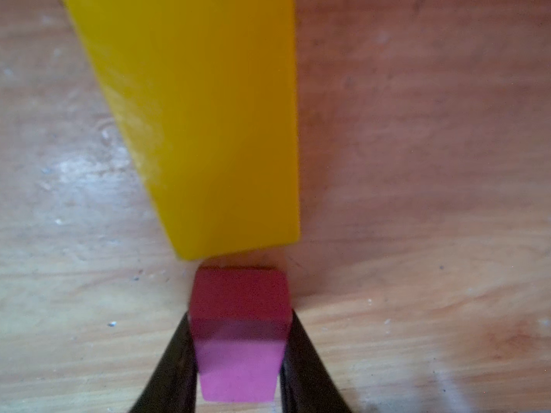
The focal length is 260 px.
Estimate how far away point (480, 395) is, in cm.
16.8
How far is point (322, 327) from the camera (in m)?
0.109
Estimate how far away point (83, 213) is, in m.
0.069
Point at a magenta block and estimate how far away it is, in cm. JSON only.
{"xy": [238, 308], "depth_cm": 7.6}
